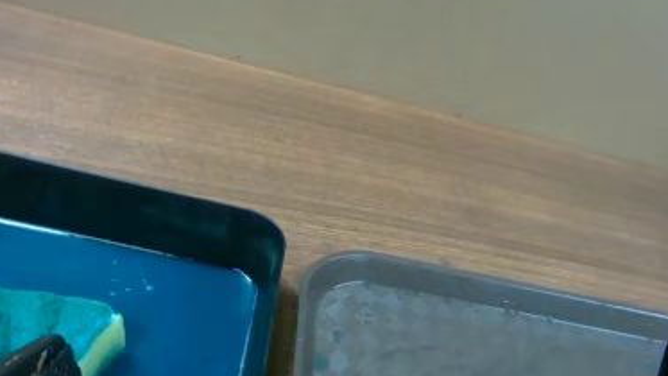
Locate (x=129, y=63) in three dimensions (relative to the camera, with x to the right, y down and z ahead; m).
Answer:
(-0.183, -0.113, 0.532)

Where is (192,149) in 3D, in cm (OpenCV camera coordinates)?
(-10.6, -3.0, 44.7)

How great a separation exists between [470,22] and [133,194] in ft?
1.262

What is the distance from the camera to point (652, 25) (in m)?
0.571

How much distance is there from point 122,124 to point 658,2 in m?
0.518

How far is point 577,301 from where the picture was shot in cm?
38.9

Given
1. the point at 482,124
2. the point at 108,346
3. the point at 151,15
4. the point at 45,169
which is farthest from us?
the point at 482,124

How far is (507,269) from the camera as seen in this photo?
42.8cm

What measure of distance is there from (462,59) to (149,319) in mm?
417

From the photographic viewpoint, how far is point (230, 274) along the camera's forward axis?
13.58 inches

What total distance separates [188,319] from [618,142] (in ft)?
1.779

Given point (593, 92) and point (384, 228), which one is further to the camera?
point (593, 92)

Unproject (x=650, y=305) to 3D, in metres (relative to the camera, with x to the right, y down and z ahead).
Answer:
(0.247, 0.091, 0.439)

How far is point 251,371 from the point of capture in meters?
0.288

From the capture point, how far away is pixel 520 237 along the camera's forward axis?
470 millimetres

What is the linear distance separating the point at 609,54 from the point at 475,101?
14.8 cm

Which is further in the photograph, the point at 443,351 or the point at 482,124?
the point at 482,124

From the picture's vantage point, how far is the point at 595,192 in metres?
0.573

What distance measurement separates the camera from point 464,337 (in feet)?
1.159

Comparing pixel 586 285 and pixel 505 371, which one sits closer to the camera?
pixel 505 371

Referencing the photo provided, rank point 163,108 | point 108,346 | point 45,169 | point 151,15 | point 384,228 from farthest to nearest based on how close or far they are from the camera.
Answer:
point 151,15, point 163,108, point 384,228, point 45,169, point 108,346

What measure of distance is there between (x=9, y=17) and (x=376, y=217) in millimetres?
389

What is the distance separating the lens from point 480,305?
15.01 inches
